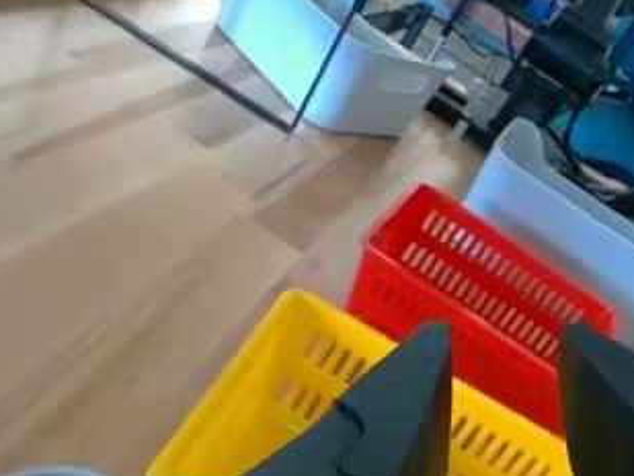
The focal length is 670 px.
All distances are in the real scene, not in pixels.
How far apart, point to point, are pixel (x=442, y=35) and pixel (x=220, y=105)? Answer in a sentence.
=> It comes to 143.6 centimetres.
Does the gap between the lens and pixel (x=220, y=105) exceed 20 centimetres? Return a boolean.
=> True
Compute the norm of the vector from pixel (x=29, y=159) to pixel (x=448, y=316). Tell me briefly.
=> Straight line: 22.7 centimetres.
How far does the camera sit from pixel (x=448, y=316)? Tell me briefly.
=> Somewhere near 32.5 centimetres.
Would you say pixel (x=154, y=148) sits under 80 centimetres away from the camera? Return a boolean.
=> True
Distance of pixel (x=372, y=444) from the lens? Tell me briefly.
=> Roughly 6.6 centimetres.
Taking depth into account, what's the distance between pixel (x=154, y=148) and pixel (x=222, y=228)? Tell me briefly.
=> Roughly 7.7 centimetres.
